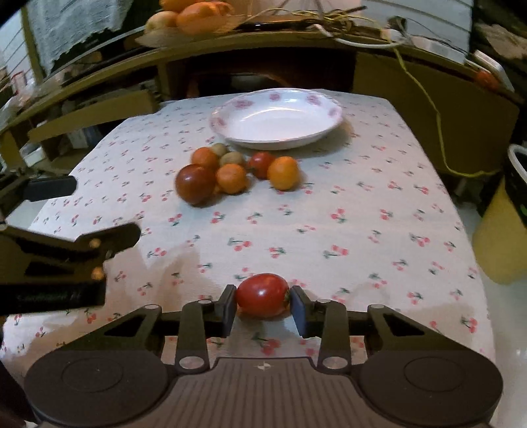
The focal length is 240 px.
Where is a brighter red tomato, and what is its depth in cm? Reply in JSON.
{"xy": [262, 296], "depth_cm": 12.8}
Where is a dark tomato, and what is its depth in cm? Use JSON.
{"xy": [259, 164], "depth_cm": 24.3}
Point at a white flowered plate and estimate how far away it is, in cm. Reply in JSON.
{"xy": [284, 118], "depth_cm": 33.0}
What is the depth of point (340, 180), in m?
0.240
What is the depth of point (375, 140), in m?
0.288
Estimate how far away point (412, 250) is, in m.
0.177
